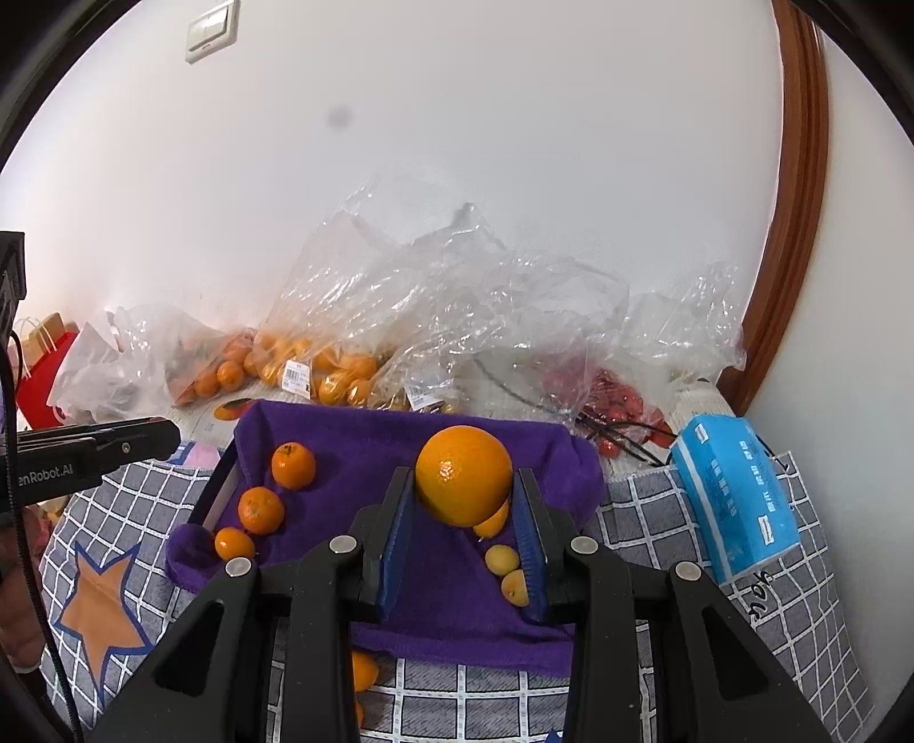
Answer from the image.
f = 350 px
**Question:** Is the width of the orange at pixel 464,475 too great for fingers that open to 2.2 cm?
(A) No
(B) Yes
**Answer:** (B) Yes

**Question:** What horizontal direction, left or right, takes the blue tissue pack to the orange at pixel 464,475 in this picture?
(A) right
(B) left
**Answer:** (B) left

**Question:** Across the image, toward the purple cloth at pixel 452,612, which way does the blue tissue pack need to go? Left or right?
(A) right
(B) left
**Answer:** (B) left

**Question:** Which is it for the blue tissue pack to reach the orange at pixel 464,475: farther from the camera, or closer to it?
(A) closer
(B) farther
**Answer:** (A) closer

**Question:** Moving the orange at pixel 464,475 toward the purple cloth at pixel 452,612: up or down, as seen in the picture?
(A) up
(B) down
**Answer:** (B) down

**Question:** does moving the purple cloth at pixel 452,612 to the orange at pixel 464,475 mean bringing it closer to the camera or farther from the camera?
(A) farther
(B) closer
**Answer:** (B) closer

